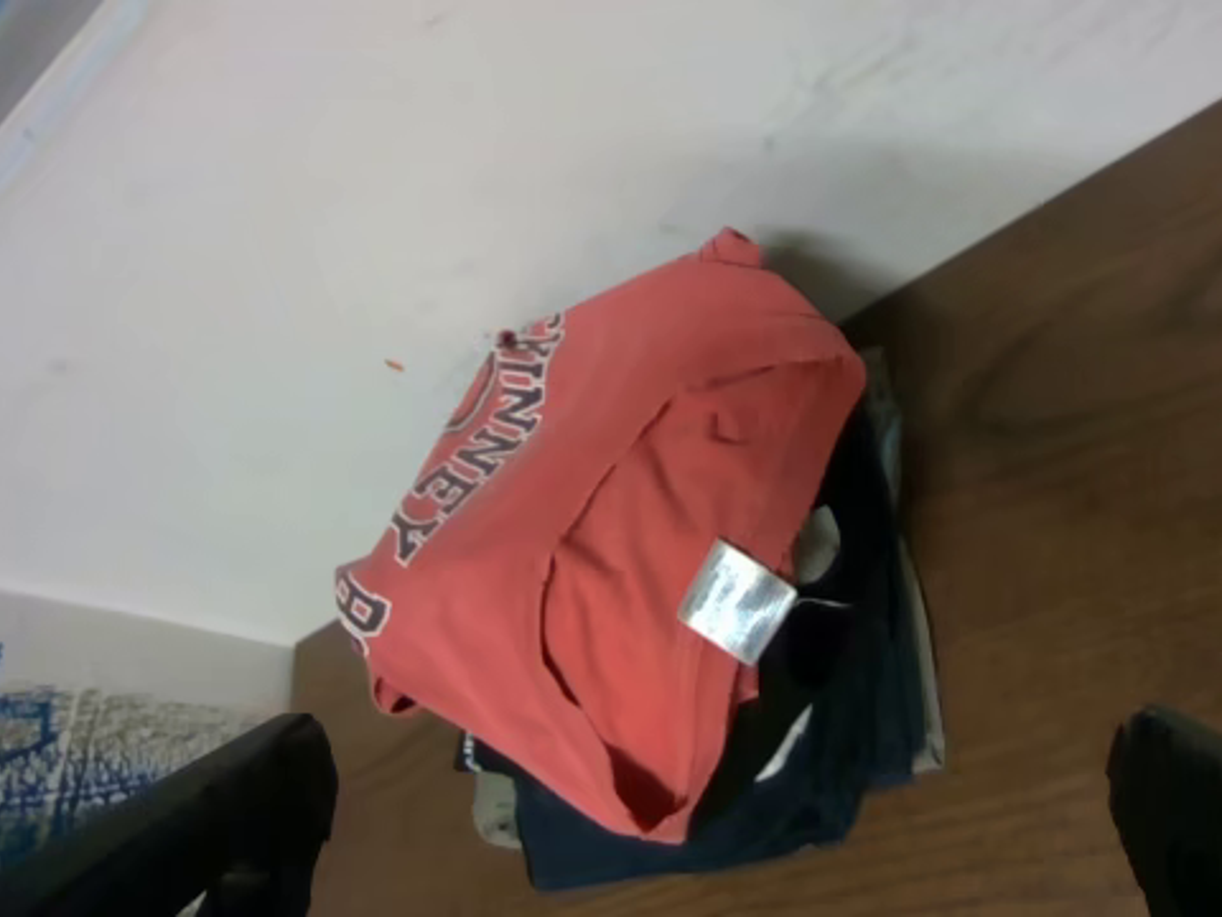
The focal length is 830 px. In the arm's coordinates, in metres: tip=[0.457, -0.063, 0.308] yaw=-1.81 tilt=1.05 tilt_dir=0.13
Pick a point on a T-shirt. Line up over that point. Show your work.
T-shirt: pixel (635, 444)
Spot straight below the gripper: (1137, 856)
Error right in the picture ≈ -0.128 m
Error up in the picture ≈ 0.143 m
Picture right, in the arm's axes = (cos(yaw), sin(yaw)) = (cos(-1.81), sin(-1.81)) = (-0.237, -0.972)
Picture up, in the arm's axes = (-sin(yaw), cos(yaw)) = (0.972, -0.237)
Move = error right * picture right + error up * picture up = -0.128 * (-0.237, -0.972) + 0.143 * (0.972, -0.237) = (0.169, 0.091) m
Target = tip + move = (0.457, -0.063) + (0.169, 0.091) = (0.626, 0.028) m
Length of the move = sqrt(0.169^2 + 0.091^2) = 0.192 m
Lined up before the move (within 0.02 m)? 0.192 >= 0.02, so no
